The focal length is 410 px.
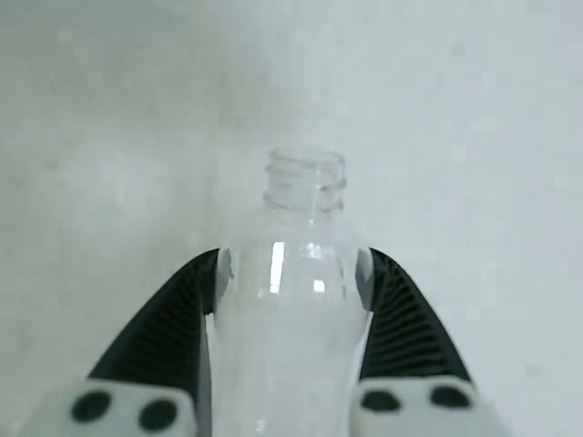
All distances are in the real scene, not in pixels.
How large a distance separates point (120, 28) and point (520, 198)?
0.554 ft

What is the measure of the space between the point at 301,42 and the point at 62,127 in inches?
3.65

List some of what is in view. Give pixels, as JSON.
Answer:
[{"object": "clear bottle", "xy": [291, 309]}]

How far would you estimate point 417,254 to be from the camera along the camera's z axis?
18.2 centimetres

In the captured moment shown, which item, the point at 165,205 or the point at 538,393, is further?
the point at 538,393

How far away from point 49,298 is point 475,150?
19.0cm

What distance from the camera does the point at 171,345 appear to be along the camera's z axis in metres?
0.09

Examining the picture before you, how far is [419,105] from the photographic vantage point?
0.518ft

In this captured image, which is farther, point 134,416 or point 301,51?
point 301,51

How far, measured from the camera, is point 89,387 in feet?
0.25

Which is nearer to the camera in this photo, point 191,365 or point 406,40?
point 191,365

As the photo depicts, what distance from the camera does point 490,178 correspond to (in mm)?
171

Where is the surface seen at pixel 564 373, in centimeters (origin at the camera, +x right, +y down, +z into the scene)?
(13.7, 8.1, 21.4)

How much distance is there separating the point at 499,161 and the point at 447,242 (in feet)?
0.13

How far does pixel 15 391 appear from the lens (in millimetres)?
196

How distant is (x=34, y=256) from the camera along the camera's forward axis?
0.17m

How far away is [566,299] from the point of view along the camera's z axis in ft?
0.65

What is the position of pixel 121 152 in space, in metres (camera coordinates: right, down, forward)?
(-0.068, -0.025, 0.157)
